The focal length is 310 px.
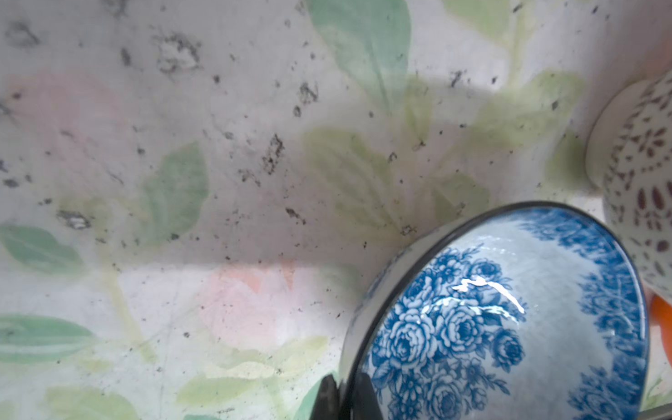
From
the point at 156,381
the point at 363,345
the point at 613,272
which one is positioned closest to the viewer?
the point at 363,345

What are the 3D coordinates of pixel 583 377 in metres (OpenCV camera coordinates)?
(0.103, 0.065, 0.123)

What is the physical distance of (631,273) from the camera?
101mm

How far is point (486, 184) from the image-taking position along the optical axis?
134 millimetres

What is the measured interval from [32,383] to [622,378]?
0.724 ft

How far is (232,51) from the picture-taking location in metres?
0.09

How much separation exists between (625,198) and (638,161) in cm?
1.3

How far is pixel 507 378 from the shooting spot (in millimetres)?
136

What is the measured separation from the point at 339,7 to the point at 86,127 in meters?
0.08

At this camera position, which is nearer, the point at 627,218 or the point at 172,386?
the point at 627,218

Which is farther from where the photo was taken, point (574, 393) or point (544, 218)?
point (574, 393)

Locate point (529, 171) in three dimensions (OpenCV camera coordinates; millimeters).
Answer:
(89, -16, 139)

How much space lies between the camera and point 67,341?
0.11 m

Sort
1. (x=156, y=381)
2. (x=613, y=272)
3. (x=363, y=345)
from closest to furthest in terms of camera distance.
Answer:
(x=363, y=345) → (x=613, y=272) → (x=156, y=381)

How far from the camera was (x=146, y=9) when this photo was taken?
82 mm

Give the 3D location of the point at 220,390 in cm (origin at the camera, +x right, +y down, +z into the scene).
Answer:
(-5.1, 7.5, 13.5)

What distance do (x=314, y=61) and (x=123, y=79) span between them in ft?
0.17

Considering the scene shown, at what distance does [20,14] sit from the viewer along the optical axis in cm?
7.6

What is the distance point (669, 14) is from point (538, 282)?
0.12m

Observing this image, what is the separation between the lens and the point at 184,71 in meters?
0.09

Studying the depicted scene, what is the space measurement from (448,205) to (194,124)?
0.334 feet

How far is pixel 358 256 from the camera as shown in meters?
0.13

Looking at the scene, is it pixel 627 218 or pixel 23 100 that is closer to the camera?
pixel 23 100
